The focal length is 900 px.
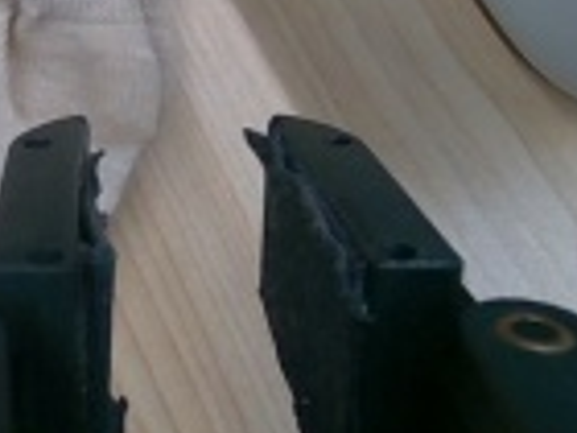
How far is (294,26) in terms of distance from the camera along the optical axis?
18.5 centimetres

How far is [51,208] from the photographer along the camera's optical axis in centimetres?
8.1

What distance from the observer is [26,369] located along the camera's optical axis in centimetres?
7.4

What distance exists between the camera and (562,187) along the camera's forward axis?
193 millimetres

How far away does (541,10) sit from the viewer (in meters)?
0.17

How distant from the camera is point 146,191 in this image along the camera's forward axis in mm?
174

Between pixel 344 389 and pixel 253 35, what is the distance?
0.12m

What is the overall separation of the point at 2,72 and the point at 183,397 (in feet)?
0.24

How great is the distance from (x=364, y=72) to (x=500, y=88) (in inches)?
1.10

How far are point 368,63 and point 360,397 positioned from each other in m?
0.12

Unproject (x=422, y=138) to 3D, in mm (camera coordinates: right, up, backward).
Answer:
(26, 16, -188)

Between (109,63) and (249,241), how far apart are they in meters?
0.04

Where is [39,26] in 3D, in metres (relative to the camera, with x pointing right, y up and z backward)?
(-0.050, 0.038, -0.172)

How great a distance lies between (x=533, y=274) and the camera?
7.46 inches

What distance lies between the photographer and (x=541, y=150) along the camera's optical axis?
0.19 metres

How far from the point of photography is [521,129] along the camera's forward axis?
0.19 metres

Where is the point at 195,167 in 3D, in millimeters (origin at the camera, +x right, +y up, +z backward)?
(-19, 10, -177)
